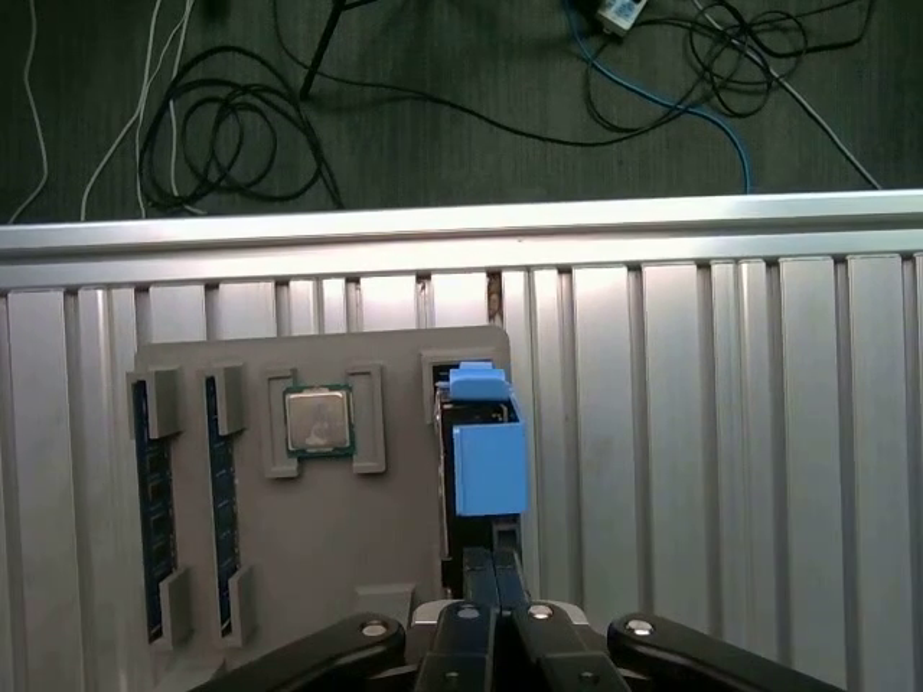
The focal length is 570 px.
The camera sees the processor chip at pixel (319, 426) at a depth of 303 millimeters.
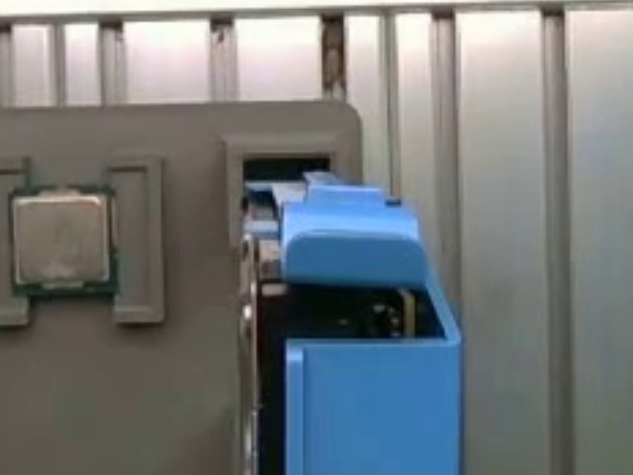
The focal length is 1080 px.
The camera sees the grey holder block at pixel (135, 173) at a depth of 376 millimeters.
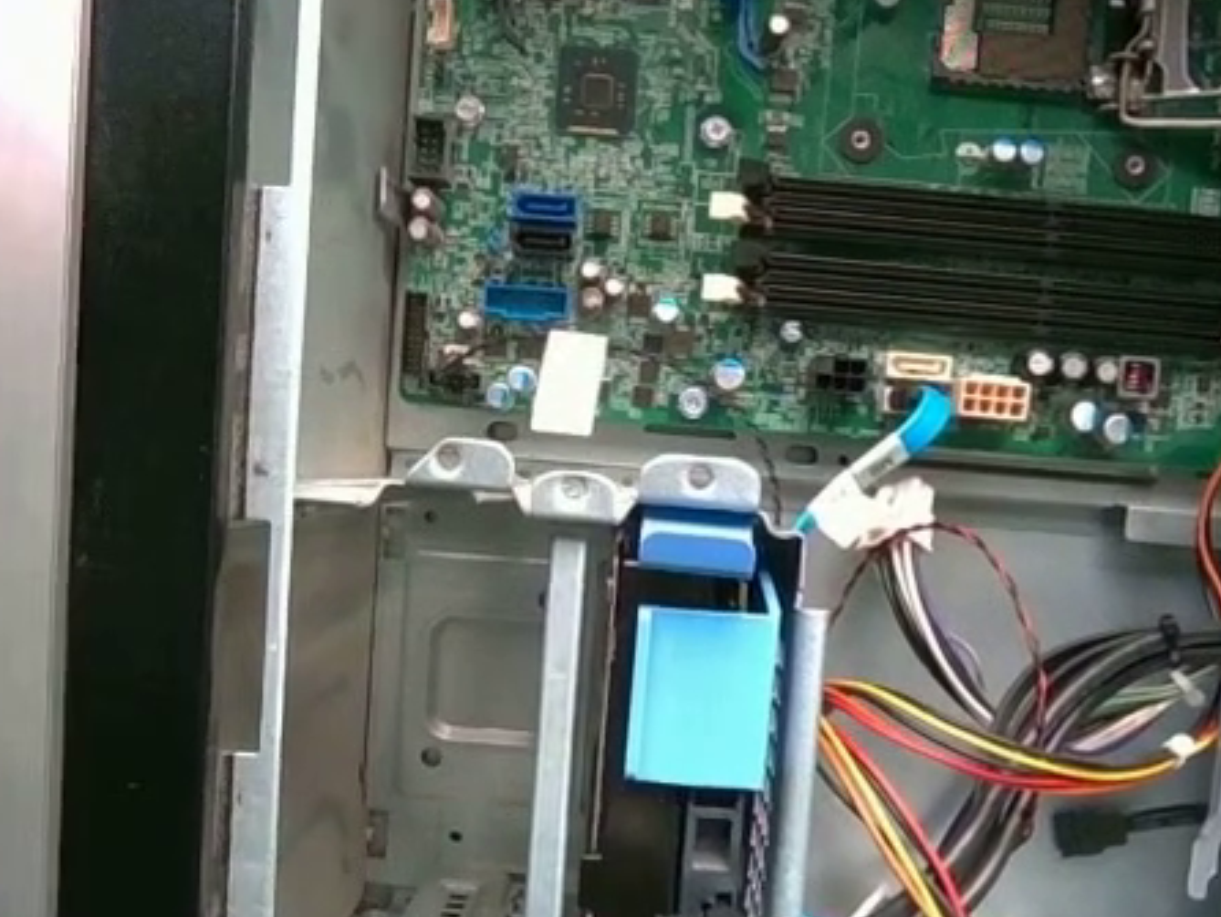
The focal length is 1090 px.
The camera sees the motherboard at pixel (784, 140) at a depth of 290 millimeters.
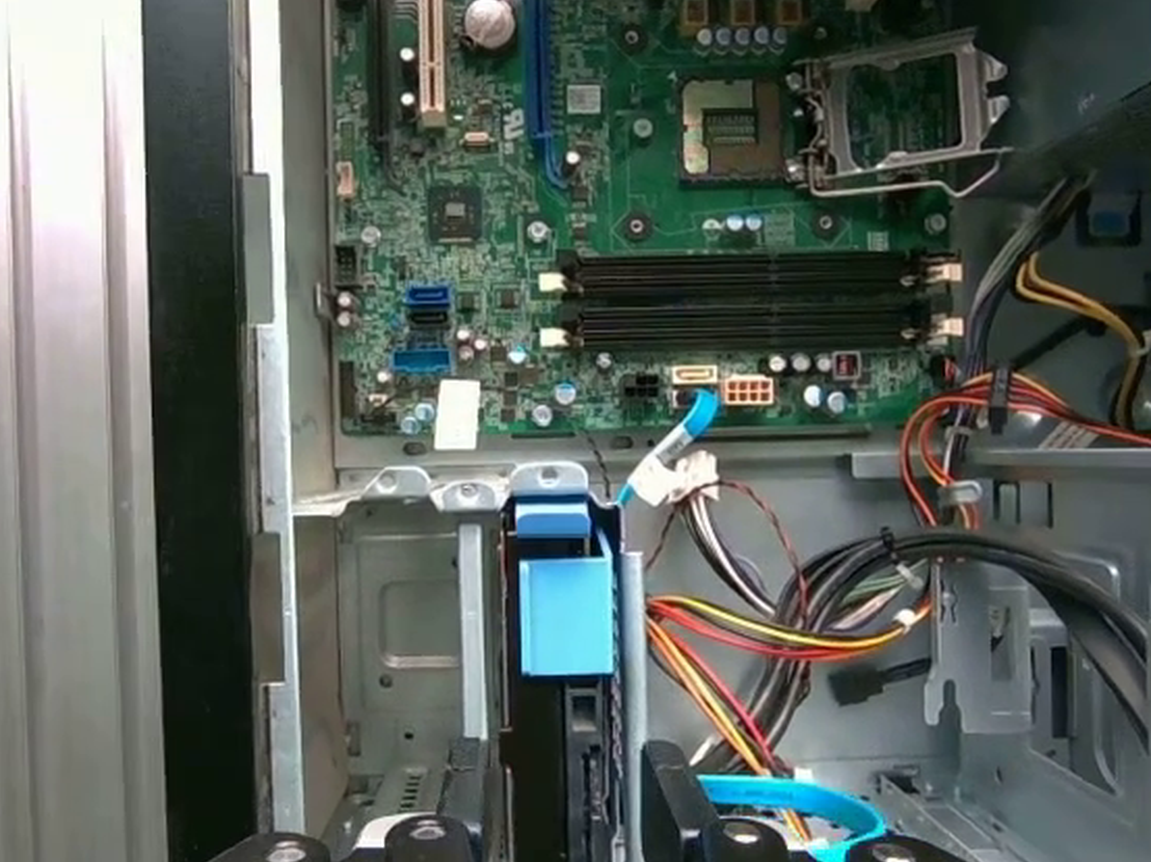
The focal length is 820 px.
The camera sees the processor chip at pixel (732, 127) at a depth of 325 millimeters.
